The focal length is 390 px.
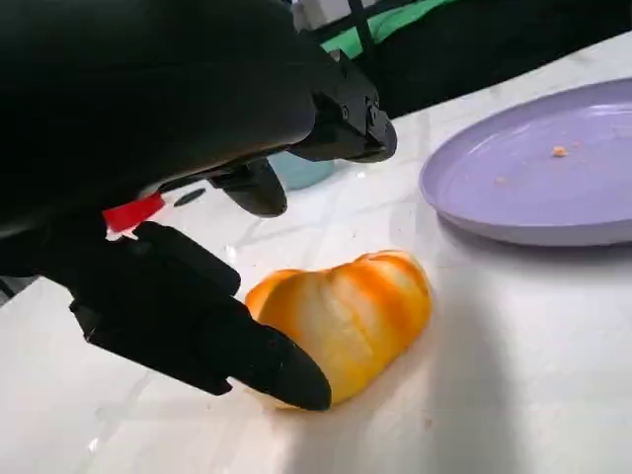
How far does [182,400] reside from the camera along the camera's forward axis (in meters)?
0.22

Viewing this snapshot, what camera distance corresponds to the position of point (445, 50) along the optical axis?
0.74 meters

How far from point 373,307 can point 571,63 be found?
450 mm

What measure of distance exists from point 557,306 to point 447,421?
73 mm

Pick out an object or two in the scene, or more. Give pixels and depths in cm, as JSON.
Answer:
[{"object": "roll", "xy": [347, 311], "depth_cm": 16.4}]

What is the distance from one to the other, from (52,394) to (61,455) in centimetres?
7.9

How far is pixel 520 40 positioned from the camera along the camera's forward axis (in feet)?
2.29

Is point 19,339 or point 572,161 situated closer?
point 572,161

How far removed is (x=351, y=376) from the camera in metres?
0.16

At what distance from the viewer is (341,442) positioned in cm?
15.7

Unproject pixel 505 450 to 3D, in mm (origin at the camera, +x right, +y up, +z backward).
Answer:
(62, -72, -130)

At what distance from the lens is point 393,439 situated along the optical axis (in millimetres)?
150

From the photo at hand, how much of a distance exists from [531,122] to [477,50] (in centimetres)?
50.0

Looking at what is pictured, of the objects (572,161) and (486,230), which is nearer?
(486,230)

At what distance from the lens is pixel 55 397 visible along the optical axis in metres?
0.28

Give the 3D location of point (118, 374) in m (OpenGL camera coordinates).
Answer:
(-0.141, -0.095, -0.268)

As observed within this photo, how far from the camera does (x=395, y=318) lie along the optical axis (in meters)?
0.17

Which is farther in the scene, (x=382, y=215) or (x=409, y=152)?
(x=409, y=152)
